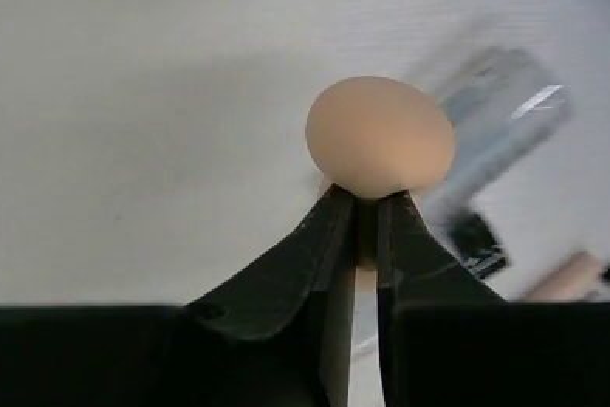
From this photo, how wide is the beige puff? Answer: That'd be about 3.6 cm.
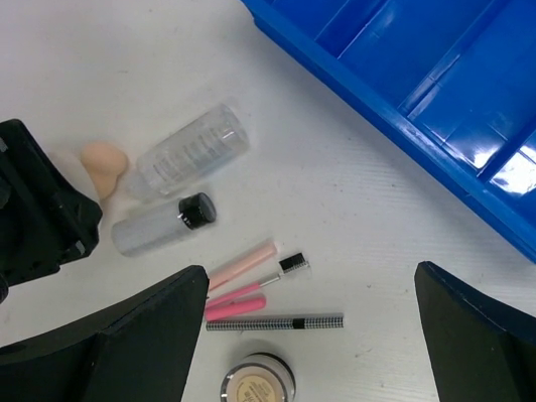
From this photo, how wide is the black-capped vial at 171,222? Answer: That'd be about 3.4 cm.
